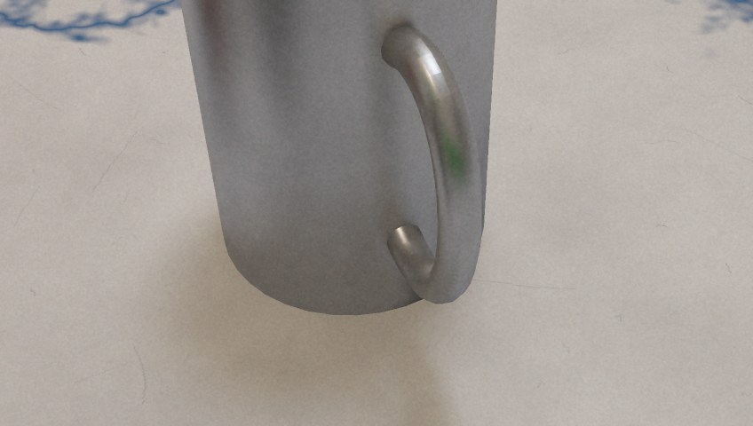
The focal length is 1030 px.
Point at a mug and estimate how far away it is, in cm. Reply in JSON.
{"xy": [347, 144], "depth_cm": 24.6}
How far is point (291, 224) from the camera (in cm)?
26.8
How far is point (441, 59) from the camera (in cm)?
21.7
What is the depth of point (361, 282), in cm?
28.0
